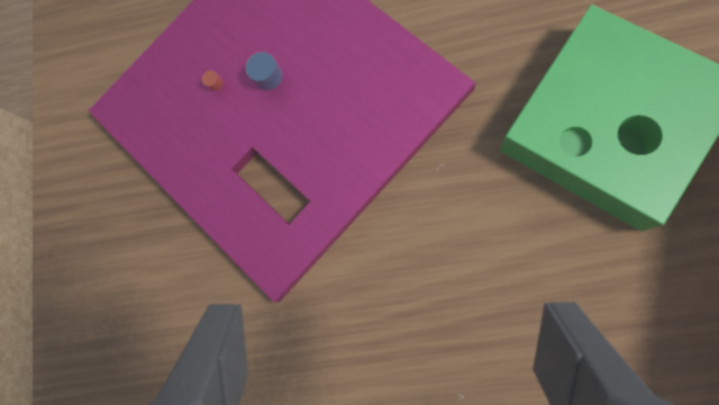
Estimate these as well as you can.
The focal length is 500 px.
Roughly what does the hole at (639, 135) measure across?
20mm
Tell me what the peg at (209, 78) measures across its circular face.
9mm
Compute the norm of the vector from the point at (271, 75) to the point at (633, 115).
184mm
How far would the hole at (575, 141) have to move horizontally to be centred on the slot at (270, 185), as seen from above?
158mm
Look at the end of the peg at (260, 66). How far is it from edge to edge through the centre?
17mm
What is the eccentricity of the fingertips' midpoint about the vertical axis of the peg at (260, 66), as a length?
157mm
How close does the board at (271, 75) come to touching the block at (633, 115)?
30mm
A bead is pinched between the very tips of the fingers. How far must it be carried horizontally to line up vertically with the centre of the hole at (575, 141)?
114mm
